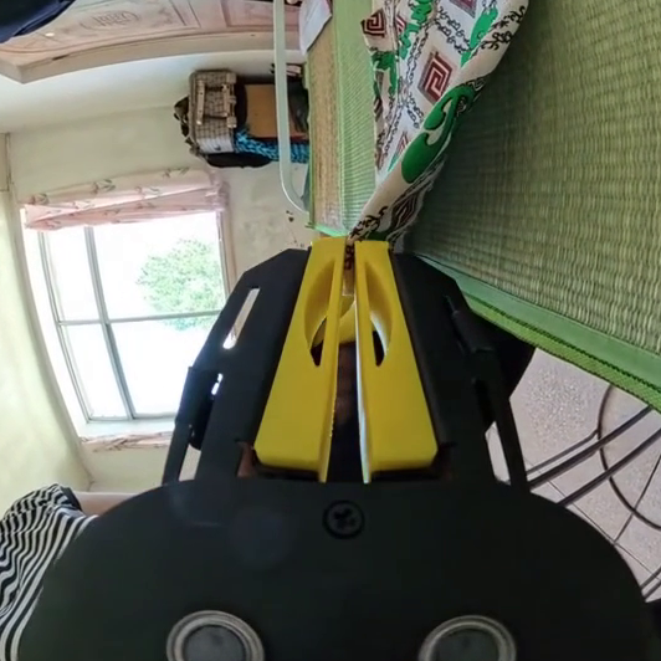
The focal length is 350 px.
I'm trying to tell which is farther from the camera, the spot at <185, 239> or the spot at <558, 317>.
the spot at <185, 239>
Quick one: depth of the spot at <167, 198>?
~10 ft
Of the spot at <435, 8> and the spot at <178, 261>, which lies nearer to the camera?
the spot at <435, 8>
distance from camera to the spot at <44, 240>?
~10 ft
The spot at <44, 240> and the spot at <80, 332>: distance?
~4 ft
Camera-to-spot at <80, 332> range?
~12 ft
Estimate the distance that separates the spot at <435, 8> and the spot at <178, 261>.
~12 ft
